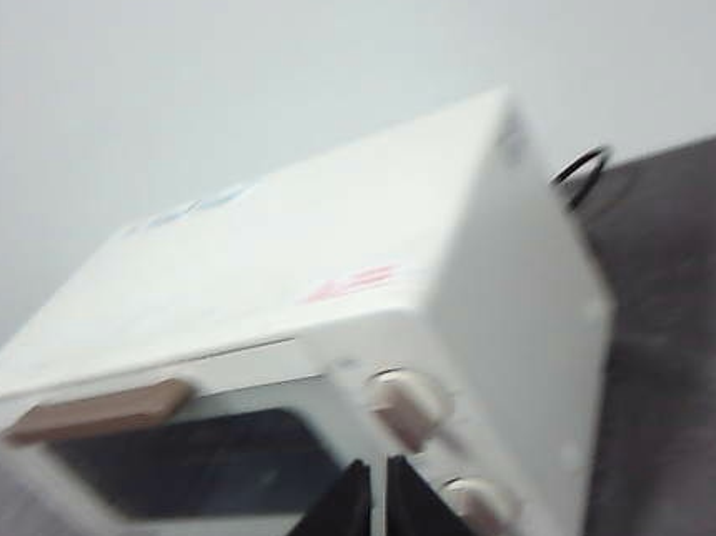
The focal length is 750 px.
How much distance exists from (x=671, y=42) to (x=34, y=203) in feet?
2.477

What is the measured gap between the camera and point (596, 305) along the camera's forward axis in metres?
0.479

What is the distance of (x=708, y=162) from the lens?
66.0 cm

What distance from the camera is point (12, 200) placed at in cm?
97.5

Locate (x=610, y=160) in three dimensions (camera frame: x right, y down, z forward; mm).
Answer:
(246, -104, 733)

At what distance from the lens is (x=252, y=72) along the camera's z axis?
770mm

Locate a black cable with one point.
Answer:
(578, 165)

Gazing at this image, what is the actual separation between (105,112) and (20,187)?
192 millimetres

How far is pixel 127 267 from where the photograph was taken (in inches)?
20.87

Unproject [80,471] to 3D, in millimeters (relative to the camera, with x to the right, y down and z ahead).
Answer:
(-182, 134, 493)

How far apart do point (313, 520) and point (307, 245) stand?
305mm

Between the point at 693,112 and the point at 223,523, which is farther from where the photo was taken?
the point at 693,112

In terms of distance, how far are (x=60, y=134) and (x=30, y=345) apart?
1.490ft

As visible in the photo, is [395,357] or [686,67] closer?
[395,357]

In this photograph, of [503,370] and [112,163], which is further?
[112,163]

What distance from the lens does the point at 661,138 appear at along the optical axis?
0.705 metres

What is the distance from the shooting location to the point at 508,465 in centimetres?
34.1

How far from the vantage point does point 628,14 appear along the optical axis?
645 millimetres
